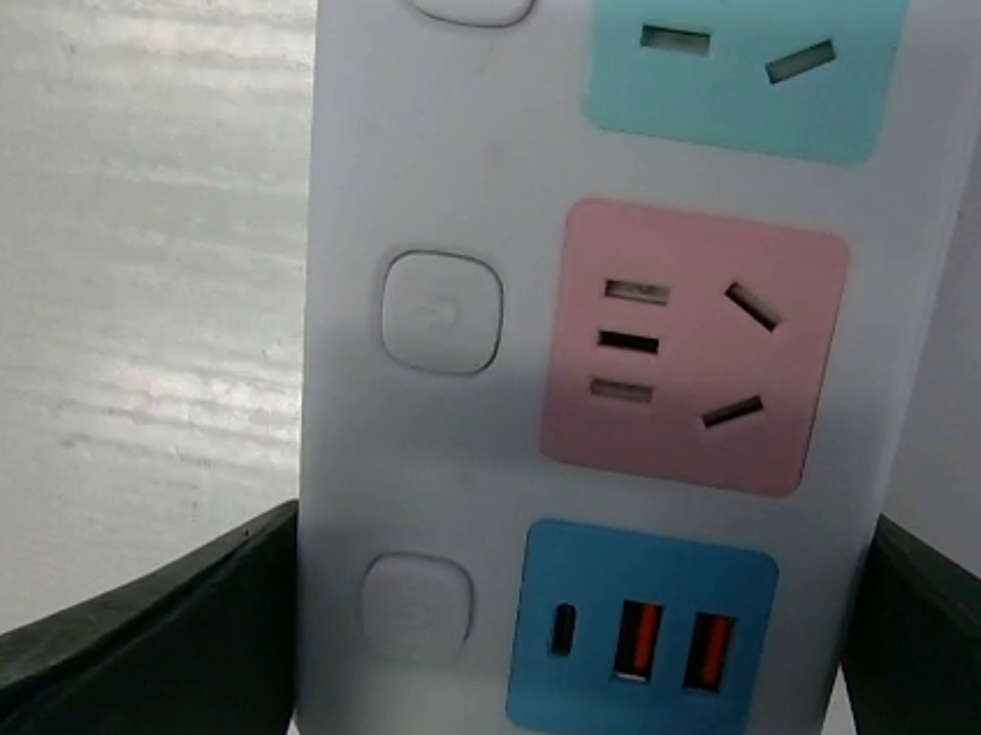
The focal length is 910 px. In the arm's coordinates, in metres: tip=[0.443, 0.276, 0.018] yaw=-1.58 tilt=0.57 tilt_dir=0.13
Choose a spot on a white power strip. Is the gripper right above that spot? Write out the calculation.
White power strip: pixel (645, 107)
Where the gripper would land: (572, 523)
Gap right in the picture ≈ 0.014 m
Gap up in the picture ≈ 0.065 m
Picture right, in the arm's axes = (cos(yaw), sin(yaw)) = (cos(-1.58), sin(-1.58)) = (-0.009, -1.000)
Picture up, in the arm's axes = (-sin(yaw), cos(yaw)) = (1.000, -0.009)
Move = gap right × picture right + gap up × picture up = 0.014 × (-0.009, -1.000) + 0.065 × (1.000, -0.009) = (0.065, -0.015) m
Goal = tip + move = (0.443, 0.276) + (0.065, -0.015) = (0.508, 0.261) m
Length of the move = √(0.065² + (-0.015)²) = 0.067 m
Lined up (within 0.02 m)? 0.067 ≥ 0.02, so no
